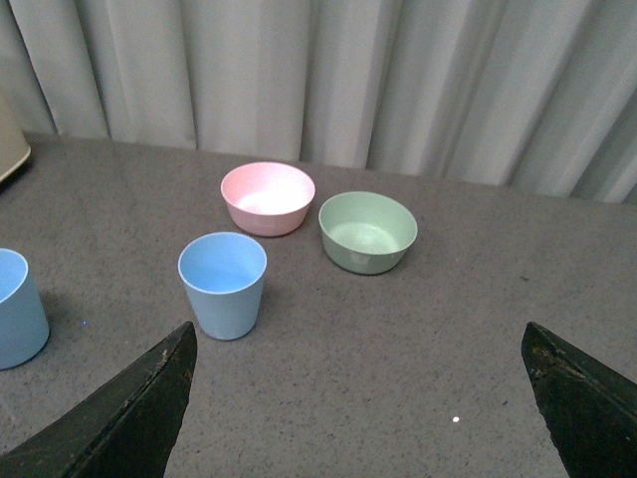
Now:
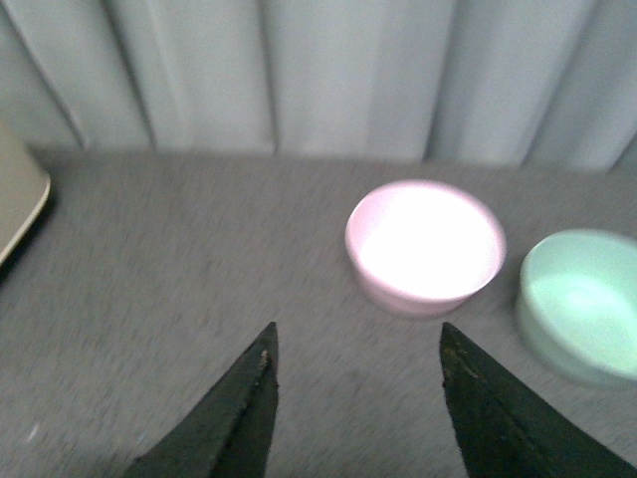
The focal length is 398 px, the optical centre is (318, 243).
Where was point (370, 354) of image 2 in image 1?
hidden
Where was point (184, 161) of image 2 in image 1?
[130, 148]
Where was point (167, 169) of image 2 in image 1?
[117, 152]
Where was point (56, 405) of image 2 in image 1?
hidden
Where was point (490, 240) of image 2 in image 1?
[309, 193]
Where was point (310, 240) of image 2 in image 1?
[205, 196]
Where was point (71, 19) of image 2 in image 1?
[63, 44]
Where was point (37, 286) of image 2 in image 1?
[12, 207]
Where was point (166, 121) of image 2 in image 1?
[120, 119]
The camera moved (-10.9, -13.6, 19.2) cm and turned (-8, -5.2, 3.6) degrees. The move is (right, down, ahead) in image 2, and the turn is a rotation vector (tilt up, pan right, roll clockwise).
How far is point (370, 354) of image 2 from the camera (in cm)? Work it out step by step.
Match in image 1: hidden, so can't triangulate
Depth: about 29.7 cm
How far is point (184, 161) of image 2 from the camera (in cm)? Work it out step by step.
Match in image 1: (130, 148)
Lens distortion: small
With the camera's turn undone = (130, 148) rotated by (8, 5.2, -3.6) degrees = (159, 103)
Parallax in y = 103 - 161 = -58 px
Pixels from centre = 103 - 243 = -140 px
Depth = (focal length * move down - pixels from centre * move ahead) / parallax = (398 * (-13.6) - (-140) * 19.2) / (-58) = (-5412.8 - (-2688)) / (-58) = -2724.8 / (-58) = 47.0 cm
